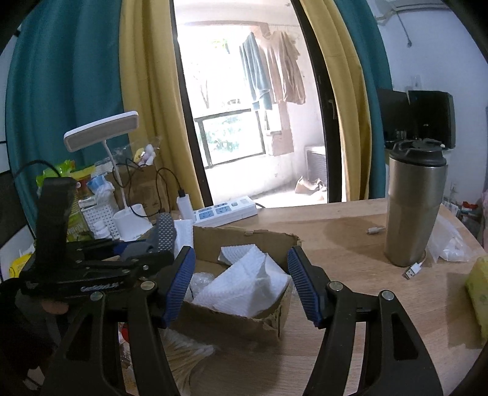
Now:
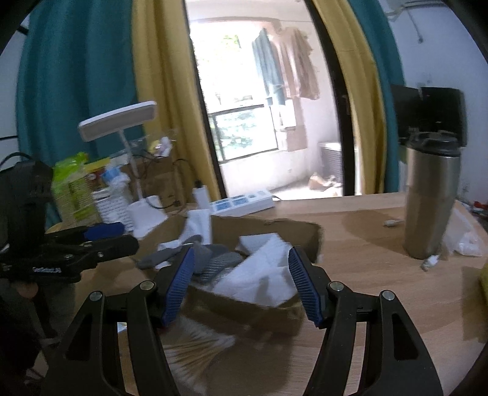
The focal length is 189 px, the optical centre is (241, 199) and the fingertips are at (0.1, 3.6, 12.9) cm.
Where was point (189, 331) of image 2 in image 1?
[171, 341]
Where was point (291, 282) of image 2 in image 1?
[269, 294]
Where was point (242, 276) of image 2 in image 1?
[222, 287]
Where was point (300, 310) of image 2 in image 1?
[276, 321]
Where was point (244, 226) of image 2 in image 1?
[225, 237]
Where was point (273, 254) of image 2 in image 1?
[252, 265]
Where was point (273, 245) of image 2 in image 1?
[252, 256]
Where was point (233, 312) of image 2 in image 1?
[212, 322]
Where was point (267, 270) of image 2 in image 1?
[246, 281]
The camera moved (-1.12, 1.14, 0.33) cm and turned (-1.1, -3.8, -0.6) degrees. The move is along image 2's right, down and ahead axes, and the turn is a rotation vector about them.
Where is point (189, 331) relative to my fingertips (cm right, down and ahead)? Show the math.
Same point in image 1: (171, 341)
Lens distortion: too large to triangulate
Depth ~ 15.3 cm
Right of the camera ~ -5.3 cm
Down from the camera ~ 13.7 cm
From the fingertips = (right, down, depth) - fingertips = (-5.3, 13.7, 15.3) - (0.1, 3.6, 12.9) = (-5.4, 10.1, 2.4) cm
Between the fingers? no
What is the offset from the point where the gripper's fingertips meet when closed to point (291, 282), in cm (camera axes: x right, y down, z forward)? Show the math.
Same point in image 1: (269, 294)
Lens distortion: too large to triangulate
Depth ~ 17.0 cm
Right of the camera ~ 5.0 cm
Down from the camera ~ 8.3 cm
From the fingertips = (right, down, depth) - fingertips = (5.0, 8.3, 17.0) - (0.1, 3.6, 12.9) = (4.9, 4.7, 4.1) cm
Between the fingers? no
